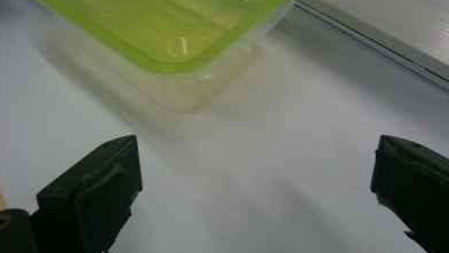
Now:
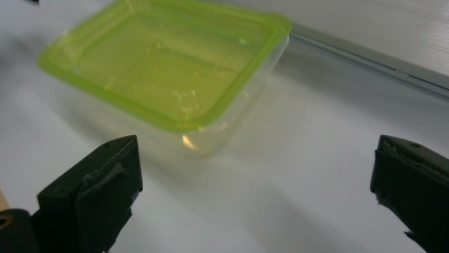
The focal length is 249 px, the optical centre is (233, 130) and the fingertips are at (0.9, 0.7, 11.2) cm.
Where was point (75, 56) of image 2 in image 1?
out of view
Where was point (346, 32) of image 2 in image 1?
[363, 13]
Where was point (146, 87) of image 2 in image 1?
[136, 30]
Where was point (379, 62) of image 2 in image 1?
[396, 50]
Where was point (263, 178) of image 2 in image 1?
[251, 145]
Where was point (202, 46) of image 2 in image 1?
out of view
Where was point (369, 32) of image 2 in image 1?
[389, 18]
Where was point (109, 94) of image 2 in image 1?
[98, 29]
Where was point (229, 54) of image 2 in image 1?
[224, 9]
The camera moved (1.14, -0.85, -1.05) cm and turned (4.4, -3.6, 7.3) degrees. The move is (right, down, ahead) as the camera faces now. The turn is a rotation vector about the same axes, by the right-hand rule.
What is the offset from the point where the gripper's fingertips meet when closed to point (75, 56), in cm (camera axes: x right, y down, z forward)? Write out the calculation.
Same point in image 1: out of view, so can't triangulate
Depth: about 18.4 cm
Right of the camera = (x - centre x) * depth / focal length = (75 - 233) * 18.4 / 249 = -11.7 cm
Down from the camera = (y - centre y) * depth / focal length = (56 - 130) * 18.4 / 249 = -5.5 cm
Offset = (right, down, depth) - fingertips = (-11.7, -5.5, 18.4) - (0.9, 0.7, 11.2) = (-12.6, -6.2, 7.2) cm
Between the fingers? no
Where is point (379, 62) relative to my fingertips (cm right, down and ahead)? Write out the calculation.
Same point in image 1: (396, 50)
Lens distortion: small
With the camera's turn undone = (396, 50) rotated by (-4.4, 3.6, -7.3) degrees = (404, 46)
Disparity in x = 404 - 379 = 25 px
Pixels from centre = 404 - 233 = 171 px
Depth = (focal length * move right - pixels from centre * move ahead) / disparity = (249 * 1.14 - 171 * (-1.05)) / 25 = (283.86 - (-179.55)) / 25 = 463.41 / 25 = 18.5 cm
Right of the camera = (x - centre x) * depth / focal length = (379 - 233) * 18.5 / 249 = 10.8 cm
Down from the camera = (y - centre y) * depth / focal length = (62 - 130) * 18.5 / 249 = -5.1 cm
Offset = (right, down, depth) - fingertips = (10.8, -5.1, 18.5) - (0.9, 0.7, 11.2) = (9.9, -5.8, 7.3) cm
Between the fingers? no
